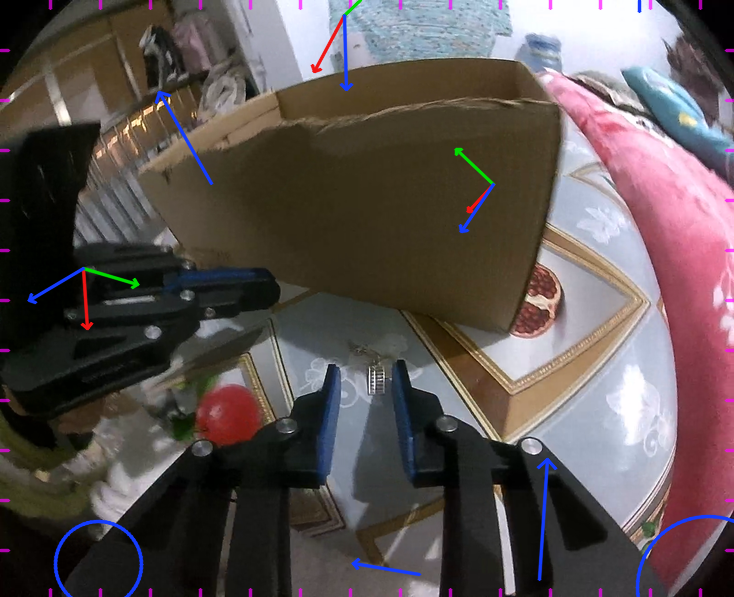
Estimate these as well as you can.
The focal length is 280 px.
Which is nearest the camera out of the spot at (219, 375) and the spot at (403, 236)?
the spot at (403, 236)
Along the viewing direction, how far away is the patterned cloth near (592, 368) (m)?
0.105 m
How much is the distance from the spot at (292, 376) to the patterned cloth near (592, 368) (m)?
0.160 m
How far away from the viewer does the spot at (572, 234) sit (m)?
0.156 m
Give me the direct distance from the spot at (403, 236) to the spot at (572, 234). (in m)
0.142 m
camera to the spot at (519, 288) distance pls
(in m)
0.104 m
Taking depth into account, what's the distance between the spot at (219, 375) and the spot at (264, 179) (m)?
0.120 m
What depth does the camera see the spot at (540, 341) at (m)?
0.126 m
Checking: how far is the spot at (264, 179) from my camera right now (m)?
0.115 m
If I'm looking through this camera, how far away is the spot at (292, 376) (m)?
0.148 m
